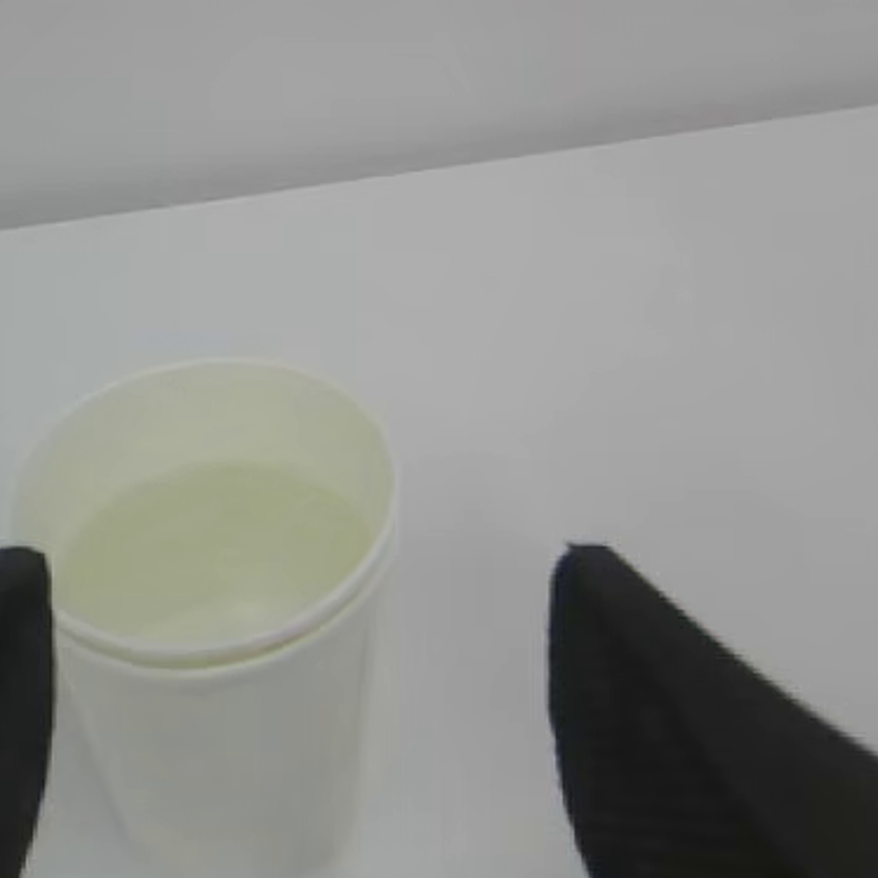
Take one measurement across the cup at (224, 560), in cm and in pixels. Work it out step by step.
Real span ≈ 10.4 cm
Opposite edges: (157, 371), (331, 857)
Span in the image = sqrt((331 - 157)^2 + (857 - 371)^2) = 516 px
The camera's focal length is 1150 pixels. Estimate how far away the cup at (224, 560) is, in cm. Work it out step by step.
Depth = focal length * real span / span in the image = 1150 * 10.4 / 516 = 23.2 cm
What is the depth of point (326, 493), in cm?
22.8
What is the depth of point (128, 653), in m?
0.17
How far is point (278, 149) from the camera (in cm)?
49.0
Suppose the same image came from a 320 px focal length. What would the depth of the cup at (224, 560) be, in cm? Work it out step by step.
Depth = focal length * real span / span in the image = 320 * 10.4 / 516 = 6.4 cm
